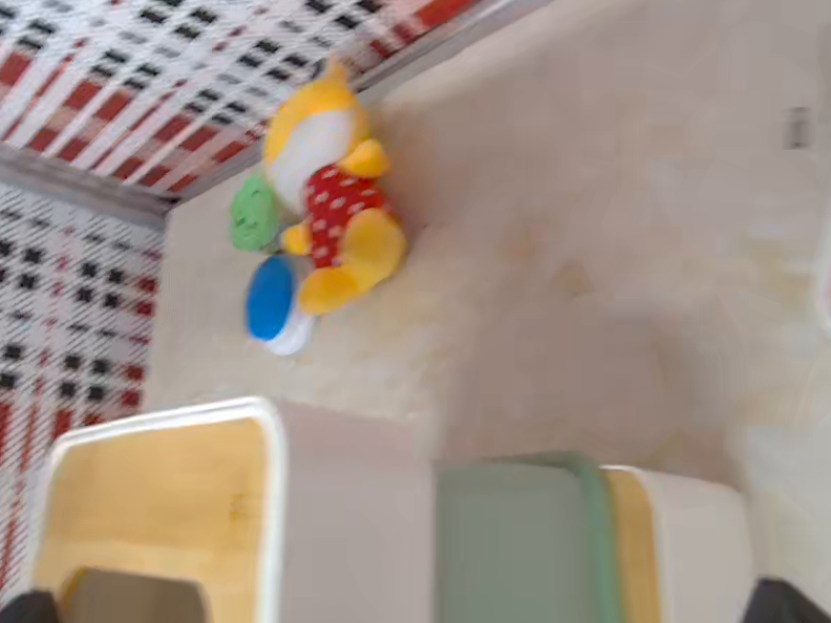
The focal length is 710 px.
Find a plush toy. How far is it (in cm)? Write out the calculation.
Location: (320, 155)
Opposite edges: (306, 86), (358, 296)
Apparent size = sqrt((358 - 306)^2 + (296 - 86)^2) = 216 px
Real size: about 16.4 cm
Depth = focal length * real size / apparent size = 710 * 16.4 / 216 = 53.9 cm
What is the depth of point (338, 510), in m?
0.19
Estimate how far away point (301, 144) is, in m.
0.56
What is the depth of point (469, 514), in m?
0.23
